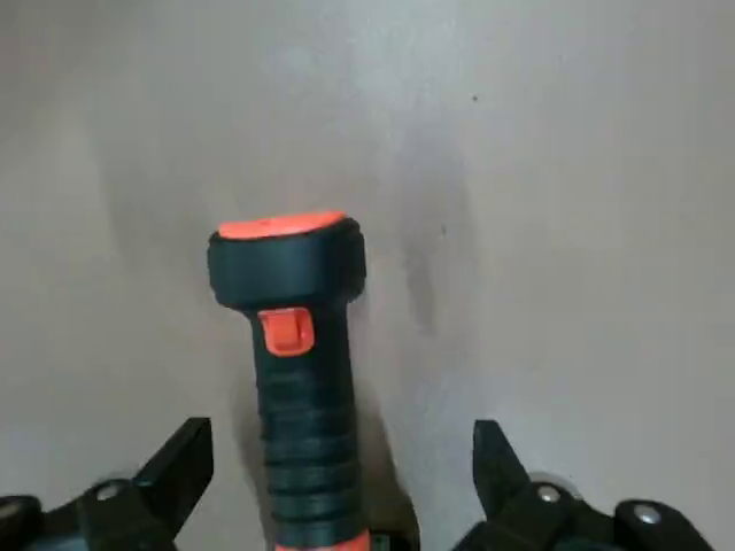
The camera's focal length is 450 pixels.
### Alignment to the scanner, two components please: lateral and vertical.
left 12 mm, up 39 mm

